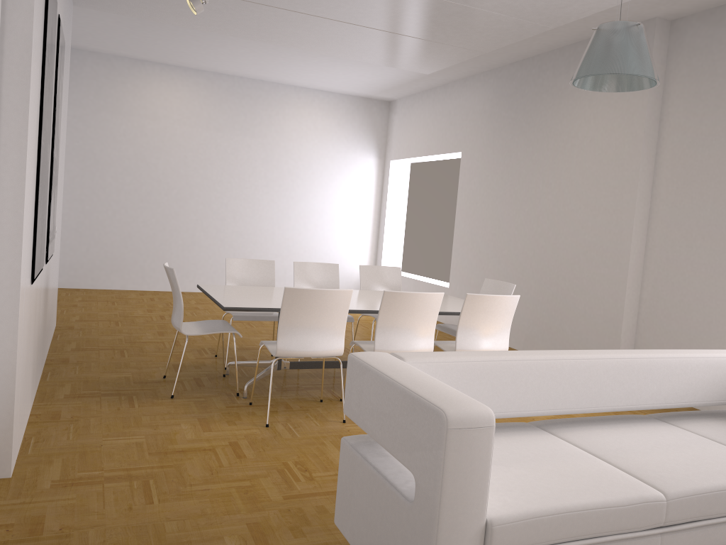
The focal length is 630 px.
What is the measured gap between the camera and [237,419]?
13.8 feet

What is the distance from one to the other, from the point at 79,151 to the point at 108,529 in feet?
25.6

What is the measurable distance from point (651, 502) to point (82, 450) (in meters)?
2.86

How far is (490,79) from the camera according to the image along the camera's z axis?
8.29 metres

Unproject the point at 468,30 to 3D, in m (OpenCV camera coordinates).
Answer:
(1.04, -2.24, 6.16)

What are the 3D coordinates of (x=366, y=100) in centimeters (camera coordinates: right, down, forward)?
(7, -277, 1097)

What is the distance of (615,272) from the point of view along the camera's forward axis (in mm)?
6157

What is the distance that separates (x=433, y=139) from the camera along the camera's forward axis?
9.63 m

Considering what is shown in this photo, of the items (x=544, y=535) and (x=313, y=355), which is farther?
(x=313, y=355)

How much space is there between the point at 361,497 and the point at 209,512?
2.95 ft

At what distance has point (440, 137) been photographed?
943 centimetres

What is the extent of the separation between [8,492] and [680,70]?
6.10 m

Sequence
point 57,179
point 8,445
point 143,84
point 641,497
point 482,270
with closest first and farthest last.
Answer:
1. point 641,497
2. point 8,445
3. point 57,179
4. point 482,270
5. point 143,84

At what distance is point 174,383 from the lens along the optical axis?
4.90m

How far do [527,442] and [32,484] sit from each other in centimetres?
233

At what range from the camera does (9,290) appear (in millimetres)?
2989

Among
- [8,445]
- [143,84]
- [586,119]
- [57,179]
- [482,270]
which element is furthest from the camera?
[143,84]

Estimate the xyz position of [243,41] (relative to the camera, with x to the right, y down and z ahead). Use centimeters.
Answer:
(-151, -275, 795)

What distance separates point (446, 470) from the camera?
1.87 metres

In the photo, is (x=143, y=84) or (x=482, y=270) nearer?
(x=482, y=270)

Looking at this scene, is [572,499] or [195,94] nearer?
[572,499]

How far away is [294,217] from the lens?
1065 cm

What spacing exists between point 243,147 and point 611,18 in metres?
6.03
